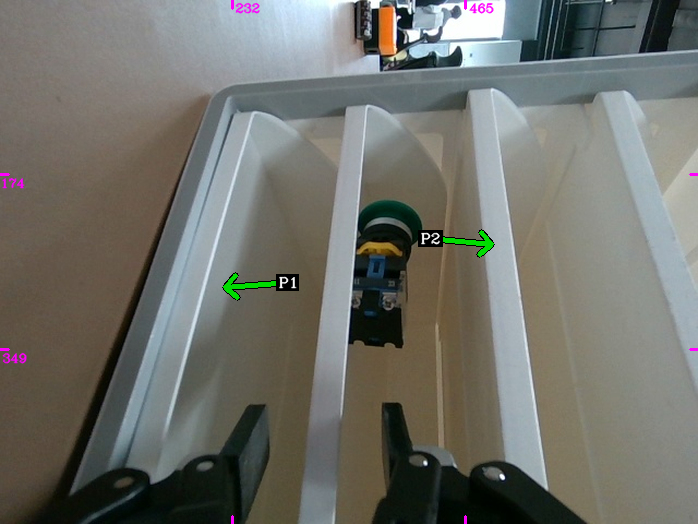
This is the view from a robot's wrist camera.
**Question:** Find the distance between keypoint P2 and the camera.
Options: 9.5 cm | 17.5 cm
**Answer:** 17.5 cm

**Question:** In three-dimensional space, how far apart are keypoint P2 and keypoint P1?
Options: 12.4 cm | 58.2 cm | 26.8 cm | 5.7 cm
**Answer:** 12.4 cm

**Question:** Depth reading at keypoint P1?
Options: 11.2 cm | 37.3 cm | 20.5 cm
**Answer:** 20.5 cm

